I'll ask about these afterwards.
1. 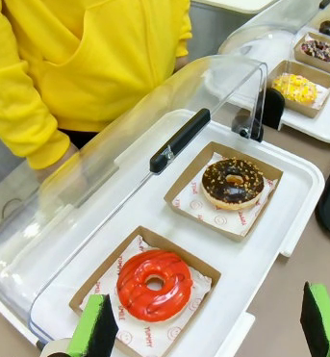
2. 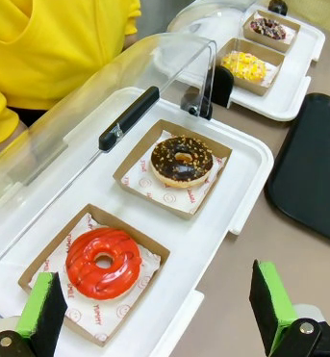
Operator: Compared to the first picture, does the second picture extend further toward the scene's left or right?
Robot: right
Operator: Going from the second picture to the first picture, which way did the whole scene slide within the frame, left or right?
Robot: right
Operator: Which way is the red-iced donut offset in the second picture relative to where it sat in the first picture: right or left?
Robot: left
